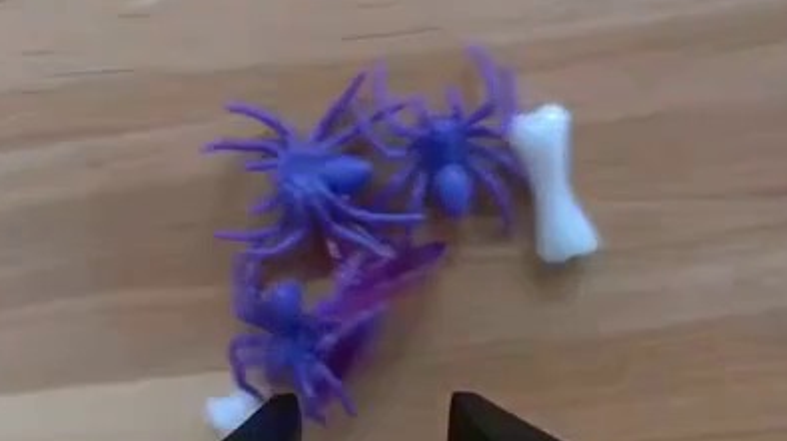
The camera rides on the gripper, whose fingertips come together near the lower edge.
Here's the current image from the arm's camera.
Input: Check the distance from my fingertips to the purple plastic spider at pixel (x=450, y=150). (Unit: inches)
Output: approx. 1.8 in
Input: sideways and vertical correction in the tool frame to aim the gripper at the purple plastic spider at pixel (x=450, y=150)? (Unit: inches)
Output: 0.4 in right, then 1.7 in up
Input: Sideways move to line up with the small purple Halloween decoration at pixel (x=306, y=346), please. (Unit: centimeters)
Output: 1.3 cm left
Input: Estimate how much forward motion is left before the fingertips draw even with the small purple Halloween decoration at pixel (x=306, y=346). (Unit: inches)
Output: approx. 0.3 in
